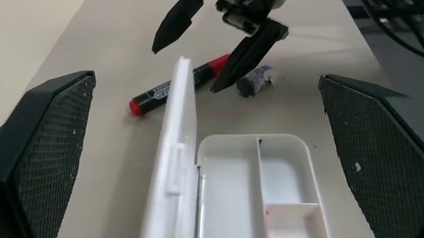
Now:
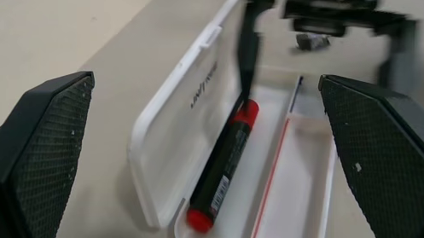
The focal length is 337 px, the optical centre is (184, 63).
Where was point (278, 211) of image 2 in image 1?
out of view
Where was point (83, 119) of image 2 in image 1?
on the gripper
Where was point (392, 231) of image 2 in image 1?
on the gripper
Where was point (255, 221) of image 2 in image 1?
out of view
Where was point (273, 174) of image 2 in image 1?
out of view
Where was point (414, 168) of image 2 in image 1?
on the gripper
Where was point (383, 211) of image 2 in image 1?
on the gripper
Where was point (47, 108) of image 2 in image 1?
on the gripper
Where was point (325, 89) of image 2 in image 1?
on the gripper
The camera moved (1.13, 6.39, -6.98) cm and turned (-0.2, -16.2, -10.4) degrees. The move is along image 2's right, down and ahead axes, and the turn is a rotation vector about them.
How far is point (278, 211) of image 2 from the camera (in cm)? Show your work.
In image 1: out of view, so can't triangulate
Estimated depth ≈ 21.7 cm
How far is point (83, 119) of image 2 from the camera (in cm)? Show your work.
In image 1: it moves with the camera, so can't triangulate
Estimated depth ≈ 9.4 cm
